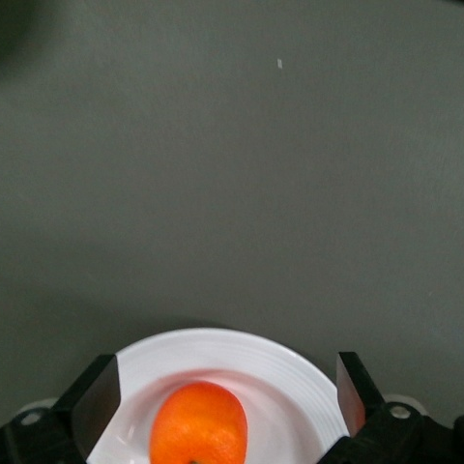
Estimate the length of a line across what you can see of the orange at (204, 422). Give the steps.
True span ≈ 6.3 cm
Endpoints: (154, 422), (246, 422)
Span in the image = 246 - 154 = 92 px
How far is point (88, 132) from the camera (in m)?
0.27
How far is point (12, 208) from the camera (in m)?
0.28
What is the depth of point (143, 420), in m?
0.28
